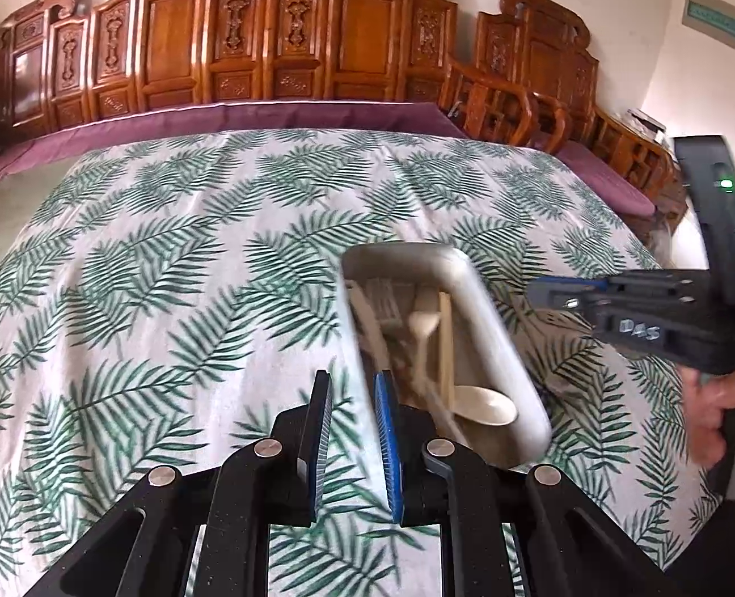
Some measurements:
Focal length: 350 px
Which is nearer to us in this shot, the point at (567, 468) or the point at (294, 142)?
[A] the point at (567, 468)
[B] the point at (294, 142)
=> A
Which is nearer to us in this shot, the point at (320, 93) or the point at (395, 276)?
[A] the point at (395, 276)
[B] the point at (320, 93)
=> A
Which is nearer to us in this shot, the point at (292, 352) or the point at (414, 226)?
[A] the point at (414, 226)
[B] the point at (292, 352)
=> B
